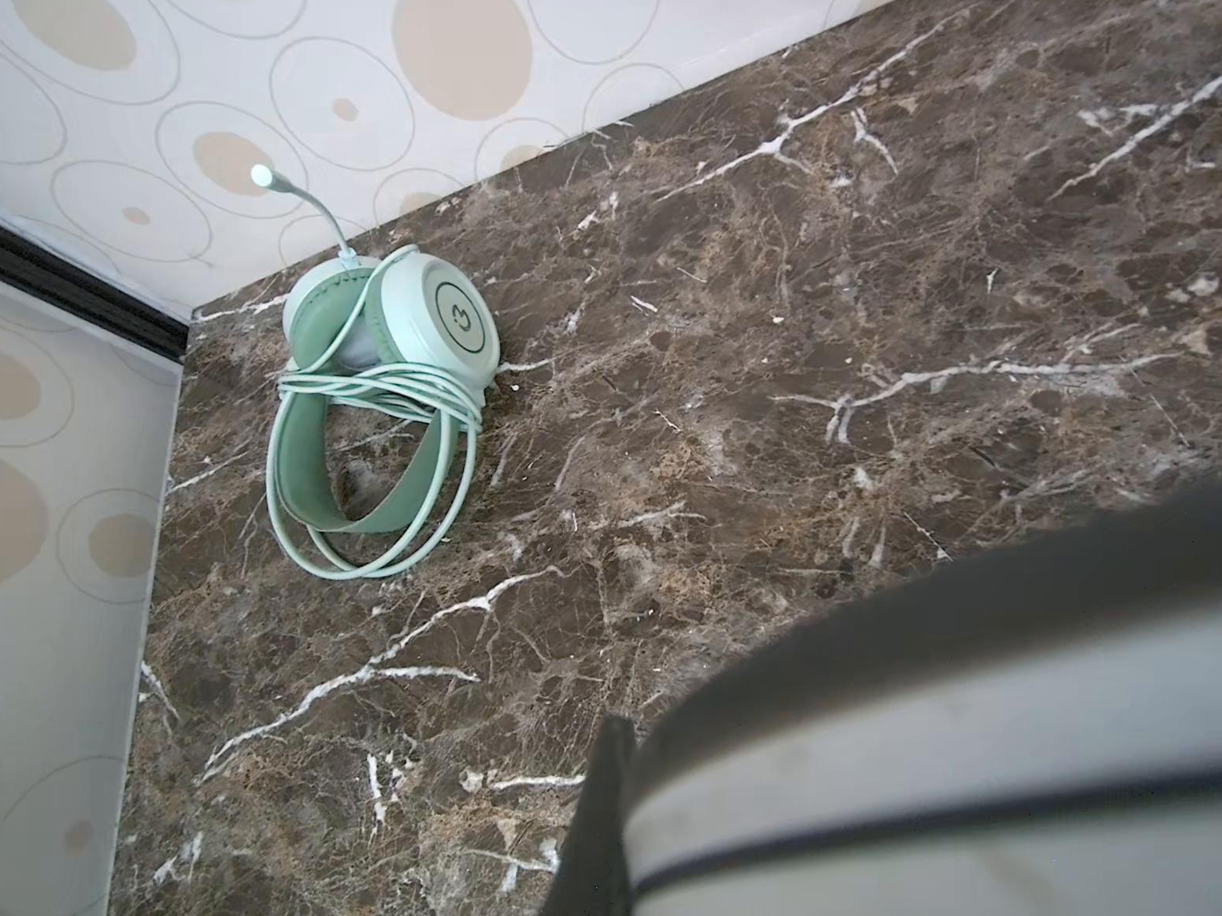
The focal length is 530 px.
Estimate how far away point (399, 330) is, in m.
0.344
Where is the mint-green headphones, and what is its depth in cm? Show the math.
Position in the image: (390, 331)
Edge pixels: (283, 373), (498, 363)
Apparent span = √((498 − 283)² + (373 − 363)²) = 215 px
Physical span ≈ 15.2 cm
Depth = focal length × physical span / apparent span = 530 × 15.2 / 215 = 37.5 cm
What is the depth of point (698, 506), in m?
0.349
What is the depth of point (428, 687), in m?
0.360
